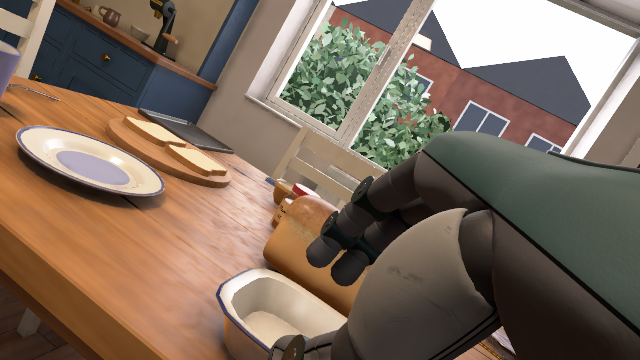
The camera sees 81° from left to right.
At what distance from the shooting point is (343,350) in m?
0.100

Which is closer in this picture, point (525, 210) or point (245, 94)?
point (525, 210)

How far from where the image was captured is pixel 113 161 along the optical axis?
22.87 inches

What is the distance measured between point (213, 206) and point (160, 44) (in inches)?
56.64

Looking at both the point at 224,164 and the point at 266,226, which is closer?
the point at 266,226

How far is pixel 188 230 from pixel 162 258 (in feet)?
0.335

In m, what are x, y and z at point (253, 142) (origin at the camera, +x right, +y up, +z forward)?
(-0.344, 0.194, 1.925)

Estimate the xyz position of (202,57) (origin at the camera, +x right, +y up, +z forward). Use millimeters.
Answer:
(-624, 651, 1978)

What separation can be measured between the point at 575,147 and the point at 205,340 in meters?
1.914

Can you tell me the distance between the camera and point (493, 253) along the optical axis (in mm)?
74

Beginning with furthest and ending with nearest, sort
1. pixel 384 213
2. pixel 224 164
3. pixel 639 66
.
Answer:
pixel 639 66, pixel 224 164, pixel 384 213

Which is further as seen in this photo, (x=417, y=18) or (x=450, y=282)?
(x=417, y=18)

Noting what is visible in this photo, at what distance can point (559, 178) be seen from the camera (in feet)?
0.232

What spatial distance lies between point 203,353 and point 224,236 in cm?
26.0

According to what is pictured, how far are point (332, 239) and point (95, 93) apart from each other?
1.787 metres

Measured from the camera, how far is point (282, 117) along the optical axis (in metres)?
1.866

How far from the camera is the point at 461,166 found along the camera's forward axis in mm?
101

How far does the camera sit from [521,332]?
0.065 m

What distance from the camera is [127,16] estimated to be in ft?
6.875

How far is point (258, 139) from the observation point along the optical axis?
1.918 meters

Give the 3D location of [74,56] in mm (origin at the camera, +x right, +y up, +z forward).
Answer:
(-1080, 543, 1638)

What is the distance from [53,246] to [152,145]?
1.422ft

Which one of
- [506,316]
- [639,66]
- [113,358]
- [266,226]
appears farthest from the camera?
[639,66]
